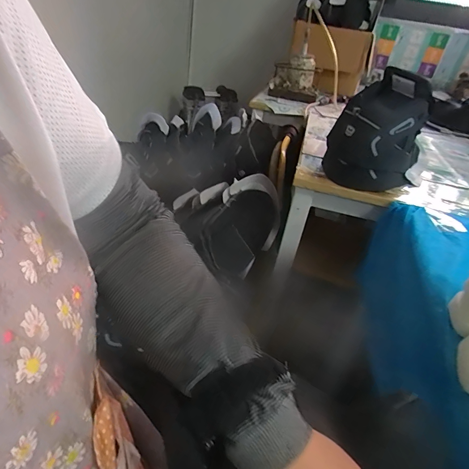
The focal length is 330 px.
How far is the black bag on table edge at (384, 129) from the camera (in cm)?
64.9
